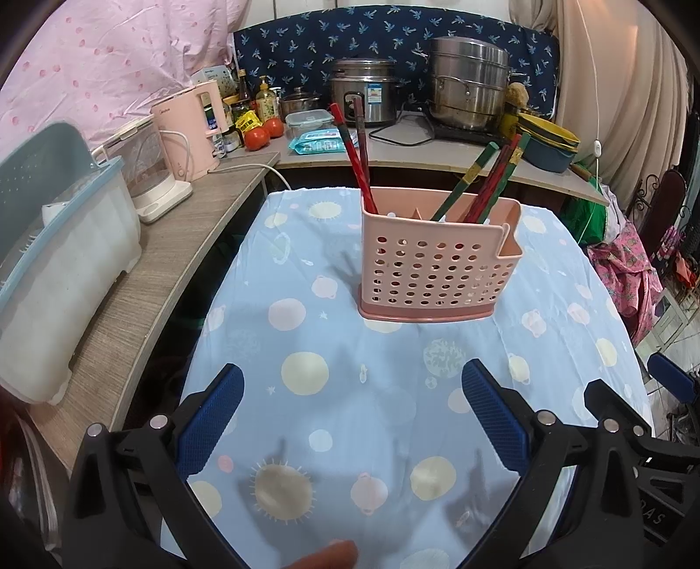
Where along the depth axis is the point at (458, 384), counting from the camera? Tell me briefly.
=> 0.269 meters or so.
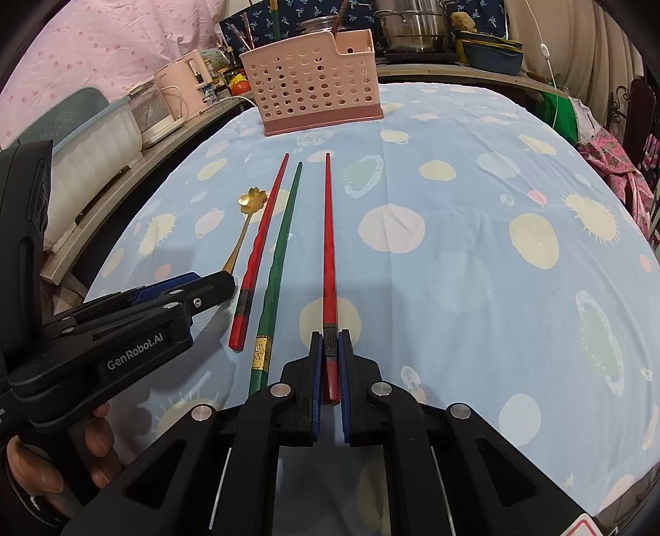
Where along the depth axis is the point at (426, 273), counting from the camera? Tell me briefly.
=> 0.140 meters or so.
